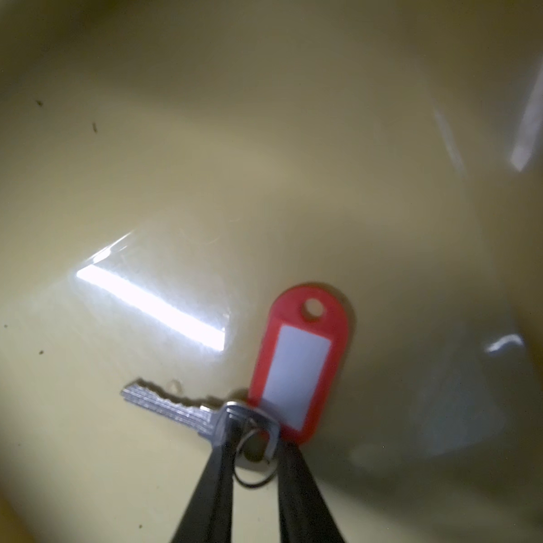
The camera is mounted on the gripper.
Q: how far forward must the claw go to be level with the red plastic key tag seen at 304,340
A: 0.9 cm
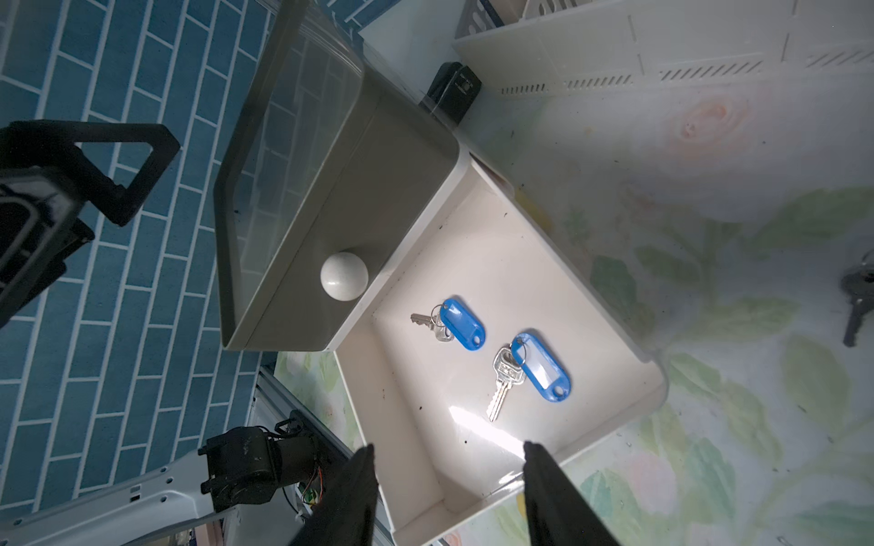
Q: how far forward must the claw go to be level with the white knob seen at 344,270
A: 10.9 cm
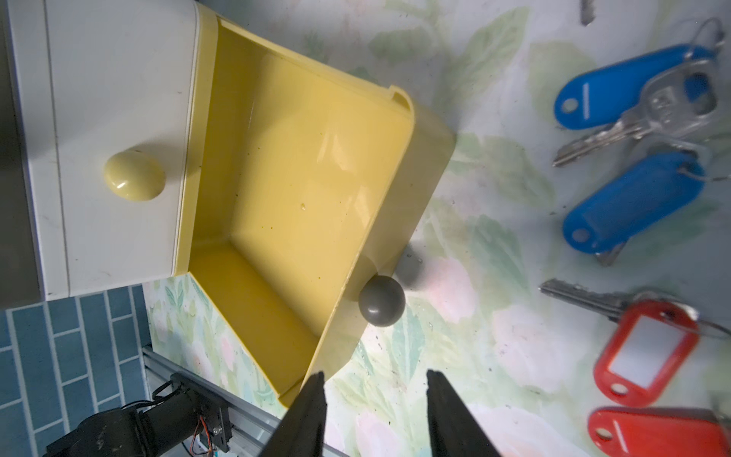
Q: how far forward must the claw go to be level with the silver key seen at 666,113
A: 4.9 cm
